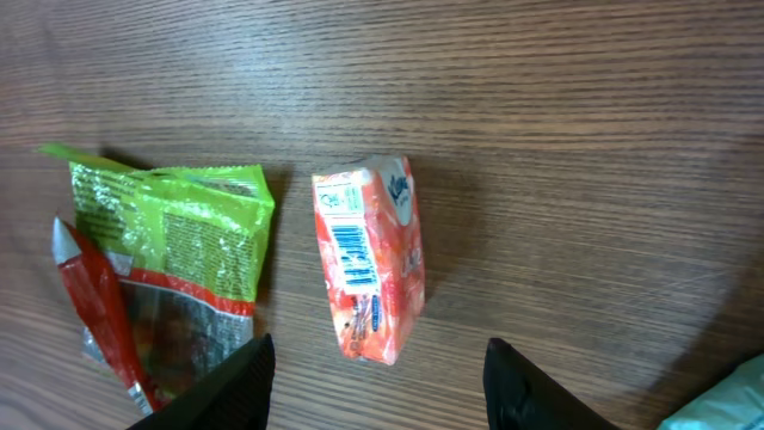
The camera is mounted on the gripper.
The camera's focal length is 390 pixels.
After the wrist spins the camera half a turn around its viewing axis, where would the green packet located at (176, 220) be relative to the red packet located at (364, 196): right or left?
right

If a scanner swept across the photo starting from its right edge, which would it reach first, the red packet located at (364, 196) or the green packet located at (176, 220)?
the red packet

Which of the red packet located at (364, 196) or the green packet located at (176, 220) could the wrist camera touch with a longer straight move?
the green packet

